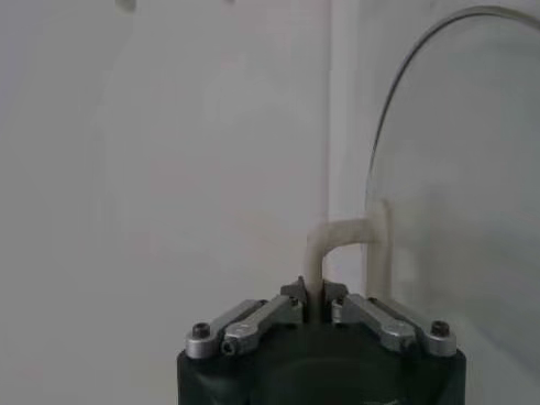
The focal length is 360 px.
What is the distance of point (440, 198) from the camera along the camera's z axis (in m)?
0.220

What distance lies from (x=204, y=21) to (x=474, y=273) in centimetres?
43.2

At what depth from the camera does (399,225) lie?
0.916 feet

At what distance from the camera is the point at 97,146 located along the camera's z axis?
47.2cm

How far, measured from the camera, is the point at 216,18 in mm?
466

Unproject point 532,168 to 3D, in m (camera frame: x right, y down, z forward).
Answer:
(0.111, -0.014, 0.146)

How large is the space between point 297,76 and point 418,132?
0.280 m

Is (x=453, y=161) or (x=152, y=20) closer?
(x=453, y=161)

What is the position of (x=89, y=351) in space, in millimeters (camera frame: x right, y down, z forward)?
(-248, 206, 510)

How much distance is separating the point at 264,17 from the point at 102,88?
225 millimetres

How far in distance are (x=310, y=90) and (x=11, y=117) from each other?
14.73 inches

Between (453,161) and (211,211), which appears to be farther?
(211,211)

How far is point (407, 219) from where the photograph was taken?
0.266 m

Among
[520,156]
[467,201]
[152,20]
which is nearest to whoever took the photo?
[520,156]

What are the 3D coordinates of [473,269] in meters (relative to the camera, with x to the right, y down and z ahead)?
(0.110, 0.036, 0.188)

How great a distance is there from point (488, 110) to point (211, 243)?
403 millimetres

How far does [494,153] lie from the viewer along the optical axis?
17.0 centimetres

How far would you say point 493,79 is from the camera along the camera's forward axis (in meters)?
0.169

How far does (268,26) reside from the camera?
0.476m

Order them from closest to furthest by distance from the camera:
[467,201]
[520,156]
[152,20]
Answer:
[520,156], [467,201], [152,20]

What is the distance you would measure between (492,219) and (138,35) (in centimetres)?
44.9

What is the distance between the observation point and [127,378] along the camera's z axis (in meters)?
0.524

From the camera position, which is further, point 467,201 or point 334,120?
point 334,120
